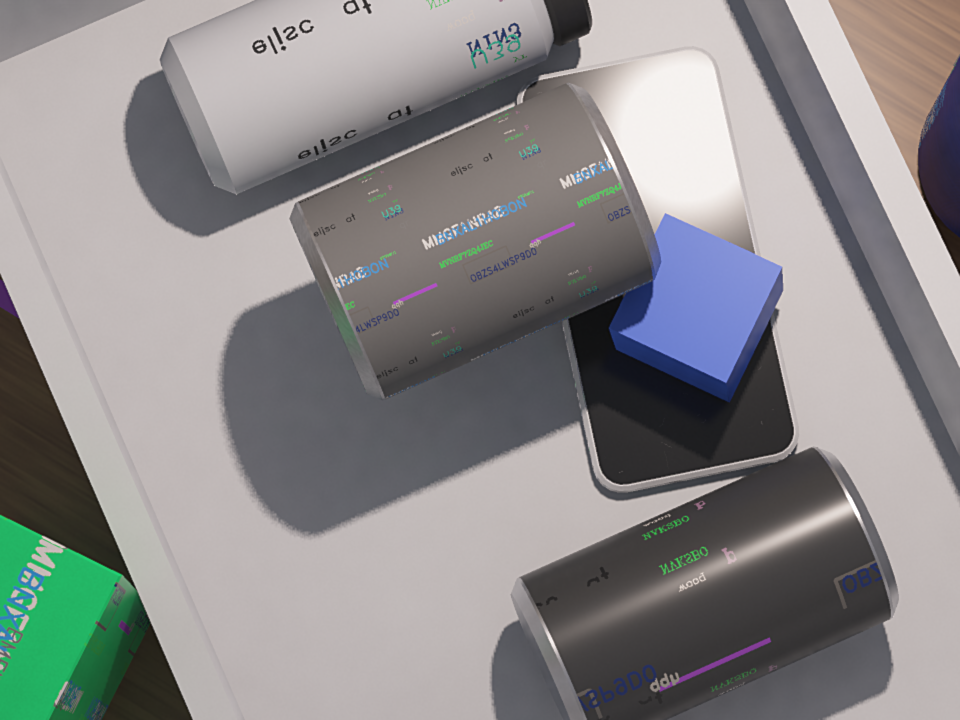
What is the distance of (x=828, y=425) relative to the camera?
1.283 metres

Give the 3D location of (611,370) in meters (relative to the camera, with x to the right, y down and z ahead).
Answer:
(0.047, 0.004, 1.277)

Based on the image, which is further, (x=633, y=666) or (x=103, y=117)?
(x=103, y=117)

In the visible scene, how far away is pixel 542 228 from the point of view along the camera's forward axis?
1181mm

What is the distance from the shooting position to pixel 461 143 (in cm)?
119.8

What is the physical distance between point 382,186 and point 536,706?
203 mm

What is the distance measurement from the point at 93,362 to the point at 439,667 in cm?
16.7

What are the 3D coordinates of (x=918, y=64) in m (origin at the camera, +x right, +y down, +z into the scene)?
(0.161, -0.109, 1.308)

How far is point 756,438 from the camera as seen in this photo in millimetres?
1273

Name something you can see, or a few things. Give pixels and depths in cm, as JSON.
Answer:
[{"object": "cube", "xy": [699, 309], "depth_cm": 123.2}]

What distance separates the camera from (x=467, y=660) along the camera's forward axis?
126.8cm

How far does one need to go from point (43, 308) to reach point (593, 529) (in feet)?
0.703

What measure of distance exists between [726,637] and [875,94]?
8.82 inches

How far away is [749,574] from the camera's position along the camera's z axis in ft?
3.961

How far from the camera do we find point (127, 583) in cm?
117.1

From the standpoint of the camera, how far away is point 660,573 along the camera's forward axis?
1209 mm

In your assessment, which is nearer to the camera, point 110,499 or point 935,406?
point 110,499
